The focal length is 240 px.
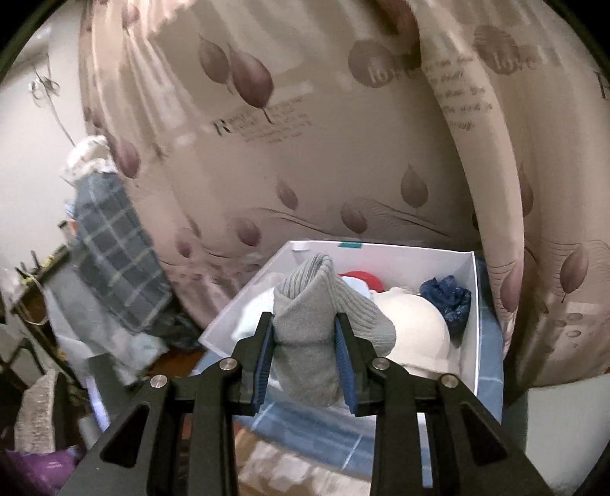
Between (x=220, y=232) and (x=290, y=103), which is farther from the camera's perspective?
(x=220, y=232)

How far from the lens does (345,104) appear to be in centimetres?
31.8

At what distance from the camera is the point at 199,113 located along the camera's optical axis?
0.43 m

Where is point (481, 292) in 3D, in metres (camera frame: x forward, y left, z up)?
(0.313, -0.300, -0.056)

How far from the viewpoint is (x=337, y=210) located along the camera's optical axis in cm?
50.0

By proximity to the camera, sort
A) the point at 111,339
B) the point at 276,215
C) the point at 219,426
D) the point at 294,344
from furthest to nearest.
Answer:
the point at 111,339 → the point at 276,215 → the point at 294,344 → the point at 219,426

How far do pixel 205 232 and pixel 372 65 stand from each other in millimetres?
588

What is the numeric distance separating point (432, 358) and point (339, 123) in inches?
14.71

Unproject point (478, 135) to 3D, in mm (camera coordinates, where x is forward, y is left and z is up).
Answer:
(158, -171, 122)

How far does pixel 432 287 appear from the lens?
0.874 ft

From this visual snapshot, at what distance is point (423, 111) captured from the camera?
0.857ft

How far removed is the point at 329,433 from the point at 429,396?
22.3 cm

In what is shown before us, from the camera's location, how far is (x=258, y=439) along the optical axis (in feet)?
0.76

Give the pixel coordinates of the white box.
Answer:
[470,305]

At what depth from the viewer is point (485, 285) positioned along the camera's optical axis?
0.32 m

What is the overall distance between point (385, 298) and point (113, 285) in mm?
1008

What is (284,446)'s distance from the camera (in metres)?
0.22

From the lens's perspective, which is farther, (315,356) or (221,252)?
(221,252)
